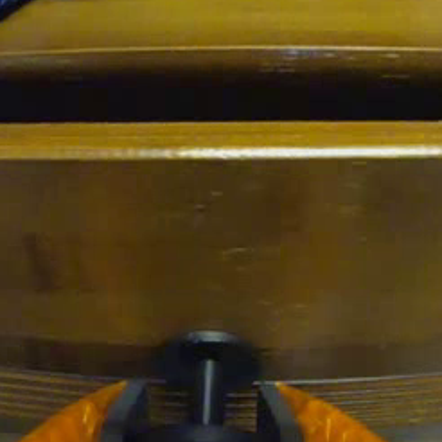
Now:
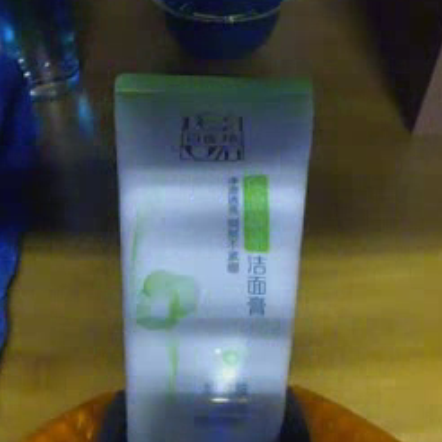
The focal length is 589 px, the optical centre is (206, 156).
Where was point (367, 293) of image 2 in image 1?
out of view
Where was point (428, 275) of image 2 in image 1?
out of view
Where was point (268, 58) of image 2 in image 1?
out of view
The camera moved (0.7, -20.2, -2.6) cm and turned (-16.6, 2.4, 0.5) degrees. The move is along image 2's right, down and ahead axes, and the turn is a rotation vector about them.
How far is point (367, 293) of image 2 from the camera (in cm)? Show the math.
Match in image 1: out of view, so can't triangulate
Estimated depth ≈ 21.1 cm
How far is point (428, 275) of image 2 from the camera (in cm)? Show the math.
Match in image 1: out of view, so can't triangulate
Estimated depth ≈ 21.6 cm
